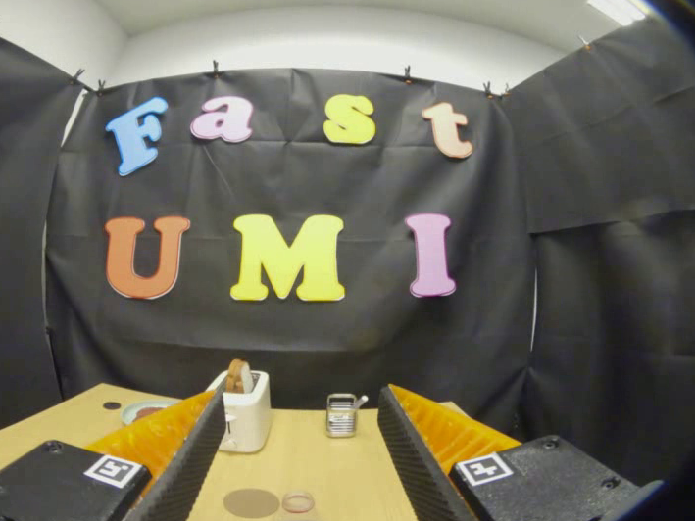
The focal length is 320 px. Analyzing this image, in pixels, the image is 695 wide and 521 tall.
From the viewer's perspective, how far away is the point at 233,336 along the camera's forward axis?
878mm

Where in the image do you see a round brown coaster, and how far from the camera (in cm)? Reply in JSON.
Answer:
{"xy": [250, 502], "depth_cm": 35.7}

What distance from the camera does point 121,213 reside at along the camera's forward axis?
3.008 ft

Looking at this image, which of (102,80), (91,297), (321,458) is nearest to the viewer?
(321,458)

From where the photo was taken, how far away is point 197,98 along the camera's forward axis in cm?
102.3

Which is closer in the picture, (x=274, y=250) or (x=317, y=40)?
(x=274, y=250)

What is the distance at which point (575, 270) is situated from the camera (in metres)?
0.873

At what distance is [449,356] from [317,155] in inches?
34.71

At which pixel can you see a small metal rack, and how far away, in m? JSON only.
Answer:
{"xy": [341, 414], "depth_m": 0.663}

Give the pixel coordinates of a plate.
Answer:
[142,410]

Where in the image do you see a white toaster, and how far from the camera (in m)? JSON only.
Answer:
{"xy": [246, 414], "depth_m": 0.531}

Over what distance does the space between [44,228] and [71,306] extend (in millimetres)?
364

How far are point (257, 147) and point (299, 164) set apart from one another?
0.166m

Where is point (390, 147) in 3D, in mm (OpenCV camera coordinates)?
(165, -463, 1085)

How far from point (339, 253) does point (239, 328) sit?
0.398m

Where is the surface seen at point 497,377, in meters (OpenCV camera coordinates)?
(0.543, 0.458, 0.975)

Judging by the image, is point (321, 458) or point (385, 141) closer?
point (321, 458)

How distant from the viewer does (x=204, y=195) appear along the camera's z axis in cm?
96.0

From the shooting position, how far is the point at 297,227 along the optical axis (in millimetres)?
982

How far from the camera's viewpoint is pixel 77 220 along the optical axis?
859 millimetres

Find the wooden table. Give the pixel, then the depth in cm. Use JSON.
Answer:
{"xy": [341, 493], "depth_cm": 40.8}

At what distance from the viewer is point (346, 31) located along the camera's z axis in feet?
4.099
